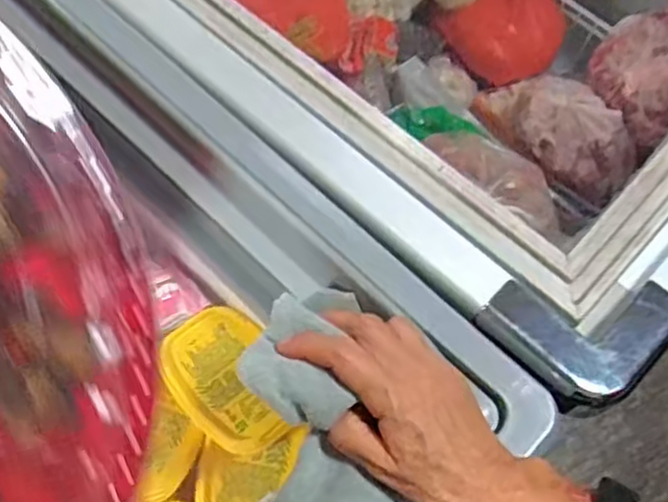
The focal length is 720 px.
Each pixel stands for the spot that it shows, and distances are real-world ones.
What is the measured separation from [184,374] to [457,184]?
0.267 metres

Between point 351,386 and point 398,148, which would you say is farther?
point 398,148

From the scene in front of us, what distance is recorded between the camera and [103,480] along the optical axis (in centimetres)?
21.9

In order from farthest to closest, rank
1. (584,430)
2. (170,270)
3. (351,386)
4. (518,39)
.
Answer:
(584,430) → (518,39) → (170,270) → (351,386)

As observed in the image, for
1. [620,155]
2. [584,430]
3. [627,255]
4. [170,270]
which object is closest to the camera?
[627,255]

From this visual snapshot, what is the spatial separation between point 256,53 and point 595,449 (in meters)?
1.110

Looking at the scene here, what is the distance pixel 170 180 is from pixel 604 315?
1.103 feet

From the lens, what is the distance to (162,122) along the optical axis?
52.7 centimetres

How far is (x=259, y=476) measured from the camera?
0.557 metres

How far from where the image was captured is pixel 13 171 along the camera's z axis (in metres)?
0.215

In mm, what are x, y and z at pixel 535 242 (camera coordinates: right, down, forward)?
(159, -6, 572)

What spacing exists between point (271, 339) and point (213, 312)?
15.9cm

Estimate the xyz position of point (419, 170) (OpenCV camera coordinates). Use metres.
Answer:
(0.070, -0.066, 0.597)

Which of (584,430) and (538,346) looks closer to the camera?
(538,346)

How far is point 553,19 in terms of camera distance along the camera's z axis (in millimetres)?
1055

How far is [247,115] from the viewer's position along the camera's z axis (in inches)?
22.72

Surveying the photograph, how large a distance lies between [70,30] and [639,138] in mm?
682

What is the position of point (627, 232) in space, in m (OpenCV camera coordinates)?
(0.235, -0.014, 0.581)

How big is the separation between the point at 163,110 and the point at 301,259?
0.501 feet

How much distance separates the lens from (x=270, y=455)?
22.06 inches

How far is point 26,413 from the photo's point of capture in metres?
0.212

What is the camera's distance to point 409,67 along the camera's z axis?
101.9 centimetres

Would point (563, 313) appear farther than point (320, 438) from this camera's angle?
Yes
